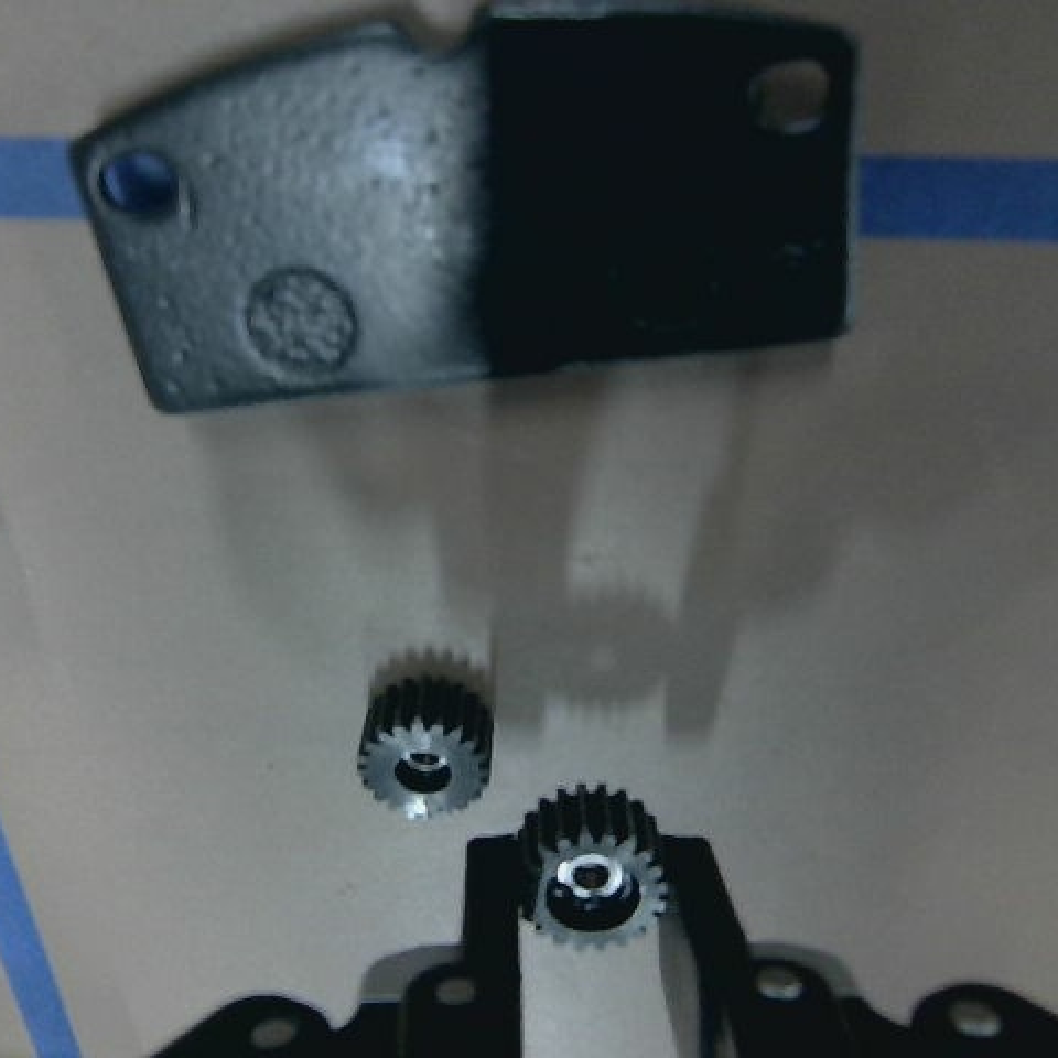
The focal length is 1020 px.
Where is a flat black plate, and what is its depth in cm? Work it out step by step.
Location: (479, 197)
Edge pixels: (94, 235), (852, 150)
Apparent span = sqrt((852 - 94)**2 + (235 - 150)**2) = 763 px
Physical span ~ 8.9 cm
Depth = focal length * physical span / apparent span = 1020 * 8.9 / 763 = 11.9 cm
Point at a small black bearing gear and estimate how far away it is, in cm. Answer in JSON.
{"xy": [596, 887], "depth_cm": 14.7}
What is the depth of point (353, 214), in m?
0.12
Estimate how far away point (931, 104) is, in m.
0.12
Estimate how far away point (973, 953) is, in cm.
20.1
